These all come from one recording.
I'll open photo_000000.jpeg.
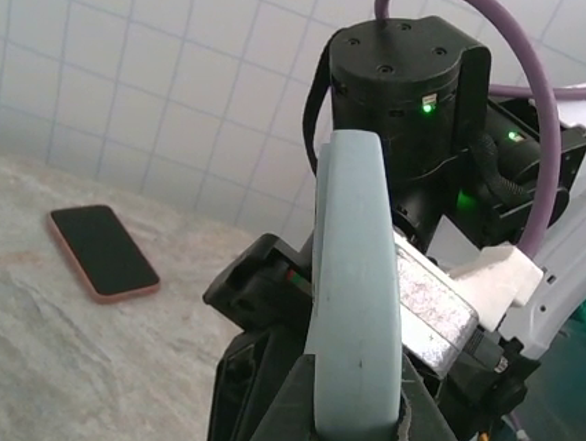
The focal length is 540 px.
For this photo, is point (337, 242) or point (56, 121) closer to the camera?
point (337, 242)

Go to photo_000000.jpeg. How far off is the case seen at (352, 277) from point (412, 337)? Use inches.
3.3

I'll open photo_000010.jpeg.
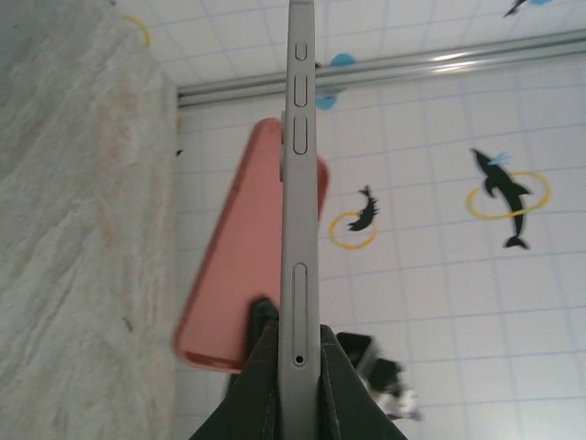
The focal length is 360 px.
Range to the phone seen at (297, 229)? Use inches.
3.3

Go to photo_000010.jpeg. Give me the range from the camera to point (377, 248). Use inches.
24.3

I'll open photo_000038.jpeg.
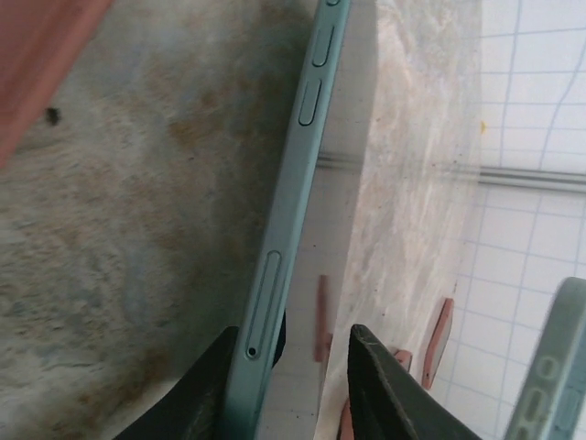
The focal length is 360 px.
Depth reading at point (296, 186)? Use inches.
2.9

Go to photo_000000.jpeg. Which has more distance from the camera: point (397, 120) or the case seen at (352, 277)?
point (397, 120)

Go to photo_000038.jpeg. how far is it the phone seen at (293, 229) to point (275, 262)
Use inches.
0.3

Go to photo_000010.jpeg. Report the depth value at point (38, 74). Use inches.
13.1

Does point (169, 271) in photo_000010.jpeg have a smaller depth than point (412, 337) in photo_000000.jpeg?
No

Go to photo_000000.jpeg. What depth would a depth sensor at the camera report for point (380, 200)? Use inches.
3.5

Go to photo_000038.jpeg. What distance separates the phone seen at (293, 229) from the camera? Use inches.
2.9

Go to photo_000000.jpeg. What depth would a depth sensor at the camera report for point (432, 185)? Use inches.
10.4

